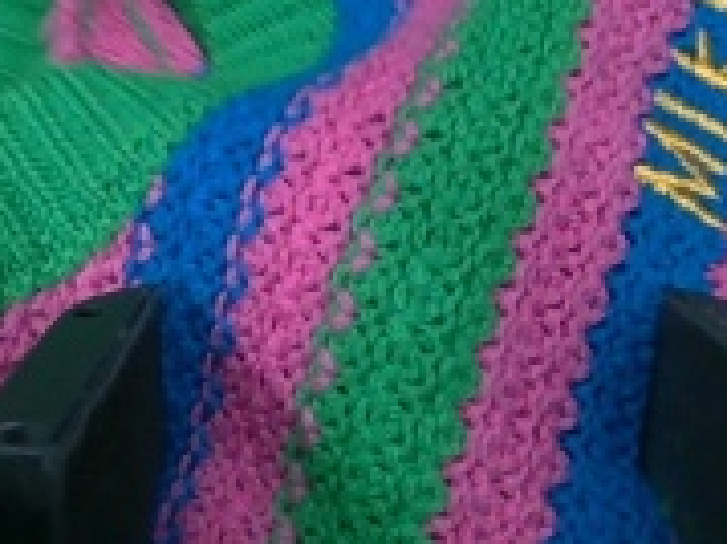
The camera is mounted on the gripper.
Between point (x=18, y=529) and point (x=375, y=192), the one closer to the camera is point (x=18, y=529).
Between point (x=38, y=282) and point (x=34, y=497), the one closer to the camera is point (x=34, y=497).
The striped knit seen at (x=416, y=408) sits 93 mm from the camera.
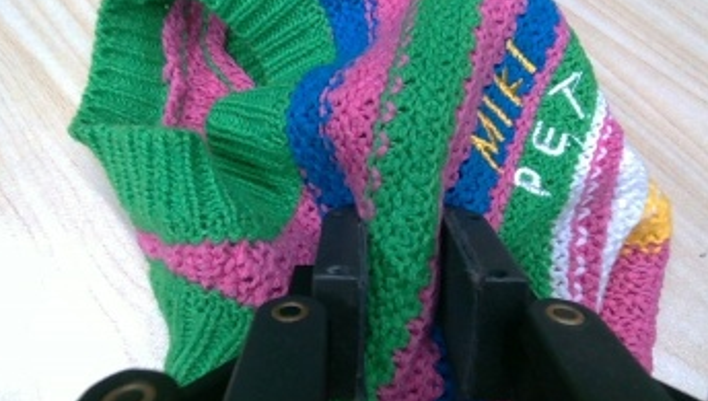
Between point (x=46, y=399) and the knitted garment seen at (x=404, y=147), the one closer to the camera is the knitted garment seen at (x=404, y=147).
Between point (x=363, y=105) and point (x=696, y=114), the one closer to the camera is point (x=363, y=105).
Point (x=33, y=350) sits 116 mm from the camera.
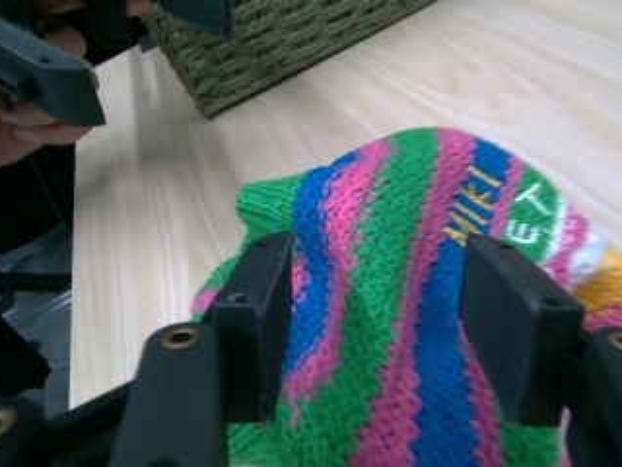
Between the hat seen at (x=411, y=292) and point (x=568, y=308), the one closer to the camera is point (x=568, y=308).
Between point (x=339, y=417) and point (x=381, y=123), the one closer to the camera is point (x=339, y=417).
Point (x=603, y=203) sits 156 mm from the camera.
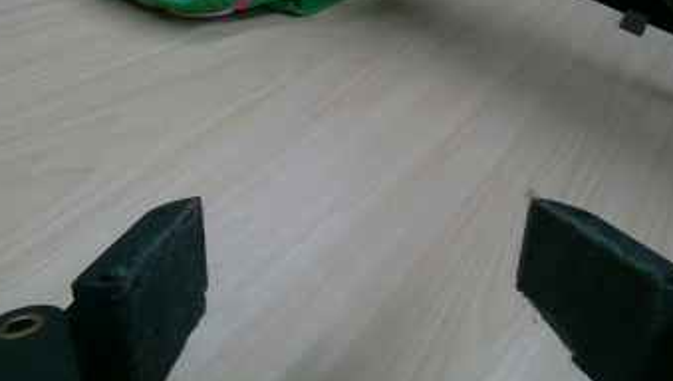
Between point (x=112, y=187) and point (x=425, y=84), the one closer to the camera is point (x=112, y=187).
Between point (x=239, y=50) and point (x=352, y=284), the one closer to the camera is point (x=352, y=284).
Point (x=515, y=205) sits 216 mm from the camera.
